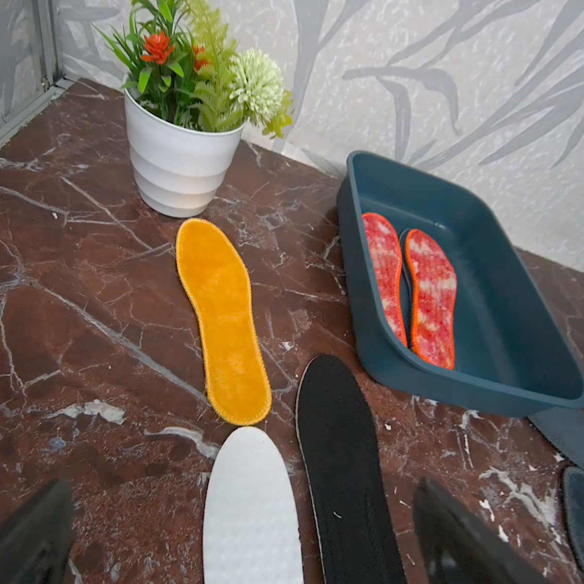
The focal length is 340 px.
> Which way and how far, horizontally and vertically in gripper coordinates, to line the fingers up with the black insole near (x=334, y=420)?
right 3.3 in, down 5.7 in
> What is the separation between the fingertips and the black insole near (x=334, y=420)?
about 9.6 in
